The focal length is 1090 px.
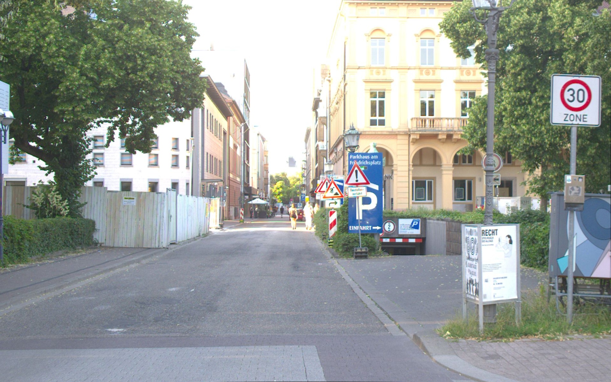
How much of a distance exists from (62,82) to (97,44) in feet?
6.08

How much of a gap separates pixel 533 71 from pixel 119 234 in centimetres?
1874

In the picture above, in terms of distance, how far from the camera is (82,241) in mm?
34664

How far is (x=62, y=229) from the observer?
31838 mm

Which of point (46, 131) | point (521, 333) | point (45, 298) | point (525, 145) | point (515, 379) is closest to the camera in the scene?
point (515, 379)

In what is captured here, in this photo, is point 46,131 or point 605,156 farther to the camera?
point 605,156

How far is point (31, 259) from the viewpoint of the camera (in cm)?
2815

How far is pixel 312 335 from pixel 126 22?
76.0 feet

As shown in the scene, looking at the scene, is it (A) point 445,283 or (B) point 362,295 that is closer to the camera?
(B) point 362,295

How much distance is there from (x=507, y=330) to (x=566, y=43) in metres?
35.2

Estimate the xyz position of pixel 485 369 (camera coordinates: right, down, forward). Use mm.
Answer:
(1781, 1779, 10689)

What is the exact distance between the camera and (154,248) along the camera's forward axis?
39126 millimetres

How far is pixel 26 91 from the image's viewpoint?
38.8m

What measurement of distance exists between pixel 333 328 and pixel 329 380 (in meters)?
4.94

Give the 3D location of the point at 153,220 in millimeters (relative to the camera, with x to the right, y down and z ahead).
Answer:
(-5410, 1199, 39349)

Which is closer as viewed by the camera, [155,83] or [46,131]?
[155,83]

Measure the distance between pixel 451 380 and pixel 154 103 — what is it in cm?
2515

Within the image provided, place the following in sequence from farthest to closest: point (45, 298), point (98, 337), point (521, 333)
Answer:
1. point (45, 298)
2. point (98, 337)
3. point (521, 333)

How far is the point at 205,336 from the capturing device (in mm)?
13921

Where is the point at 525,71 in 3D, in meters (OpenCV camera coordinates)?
(9.28, -4.78, 45.48)

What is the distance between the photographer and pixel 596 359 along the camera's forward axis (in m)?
10.9

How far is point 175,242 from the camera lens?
40.6 metres

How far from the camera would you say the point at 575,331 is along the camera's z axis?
12363mm
